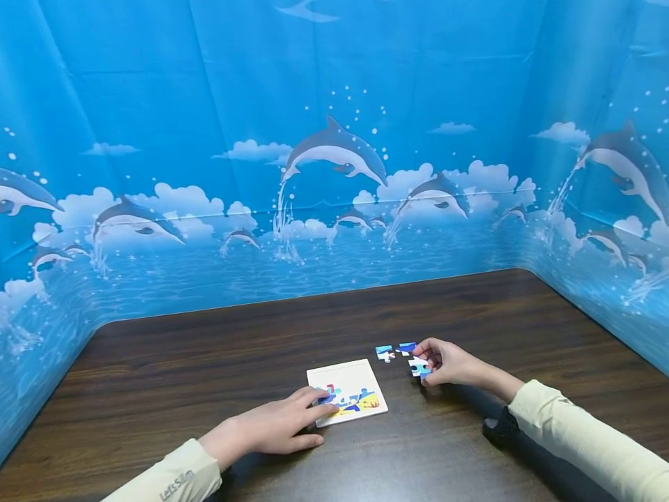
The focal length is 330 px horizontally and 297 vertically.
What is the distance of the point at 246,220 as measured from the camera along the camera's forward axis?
646mm

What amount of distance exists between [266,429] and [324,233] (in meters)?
0.402

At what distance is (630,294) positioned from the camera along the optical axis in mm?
544

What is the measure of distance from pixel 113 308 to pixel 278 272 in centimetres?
36.8

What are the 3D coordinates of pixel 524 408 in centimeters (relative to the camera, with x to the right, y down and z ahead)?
(22.4, 20.7, 39.0)

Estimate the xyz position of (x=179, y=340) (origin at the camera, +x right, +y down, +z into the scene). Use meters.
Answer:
(-0.314, 0.201, 0.666)

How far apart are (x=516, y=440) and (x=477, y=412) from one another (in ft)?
0.208

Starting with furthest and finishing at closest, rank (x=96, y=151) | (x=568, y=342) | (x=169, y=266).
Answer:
1. (x=169, y=266)
2. (x=568, y=342)
3. (x=96, y=151)

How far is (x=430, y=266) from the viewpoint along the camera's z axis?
0.768 metres

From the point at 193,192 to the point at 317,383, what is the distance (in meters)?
0.433

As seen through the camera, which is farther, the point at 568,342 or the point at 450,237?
the point at 450,237

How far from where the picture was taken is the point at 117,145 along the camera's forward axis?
0.540m

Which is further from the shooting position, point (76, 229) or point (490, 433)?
point (76, 229)

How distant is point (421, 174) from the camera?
0.640m

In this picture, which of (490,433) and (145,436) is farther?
(145,436)

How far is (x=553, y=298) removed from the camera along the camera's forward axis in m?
0.707

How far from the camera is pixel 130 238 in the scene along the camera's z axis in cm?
63.4

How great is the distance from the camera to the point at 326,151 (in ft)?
1.947

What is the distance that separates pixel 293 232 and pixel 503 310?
0.470 m

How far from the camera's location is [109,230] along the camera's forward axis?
61.9 centimetres

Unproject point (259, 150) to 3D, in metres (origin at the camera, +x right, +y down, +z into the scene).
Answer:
(-0.131, -0.196, 0.574)

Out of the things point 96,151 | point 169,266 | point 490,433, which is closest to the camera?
point 490,433

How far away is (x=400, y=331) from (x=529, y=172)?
442 millimetres
